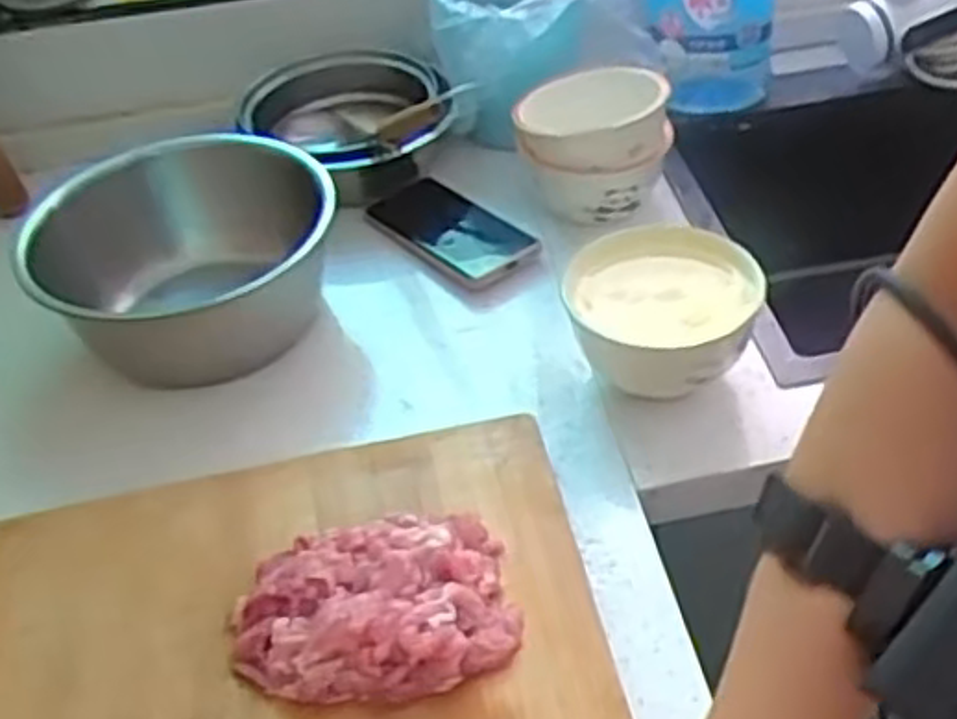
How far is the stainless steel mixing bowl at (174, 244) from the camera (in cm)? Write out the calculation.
Edges: (11, 260), (325, 260)
True size ~ 23.4 cm
Size in pixels = 325 - 11 = 314 px
Focal length ~ 1060 px
Depth = focal length * true size / size in pixels = 1060 * 23.4 / 314 = 79.0 cm
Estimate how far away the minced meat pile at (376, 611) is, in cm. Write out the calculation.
Edges: (232, 668), (514, 605)
True size ~ 16.4 cm
Size in pixels = sqrt((514 - 232)**2 + (668 - 605)**2) = 289 px
Depth = focal length * true size / size in pixels = 1060 * 16.4 / 289 = 60.2 cm
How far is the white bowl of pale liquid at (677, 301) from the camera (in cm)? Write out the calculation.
Edges: (561, 296), (766, 296)
True size ~ 14.7 cm
Size in pixels = 766 - 561 = 205 px
Depth = focal length * true size / size in pixels = 1060 * 14.7 / 205 = 76.0 cm
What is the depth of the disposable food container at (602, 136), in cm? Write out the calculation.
Edges: (515, 140), (672, 140)
True size ~ 13.3 cm
Size in pixels = 672 - 515 = 157 px
Depth = focal length * true size / size in pixels = 1060 * 13.3 / 157 = 89.8 cm
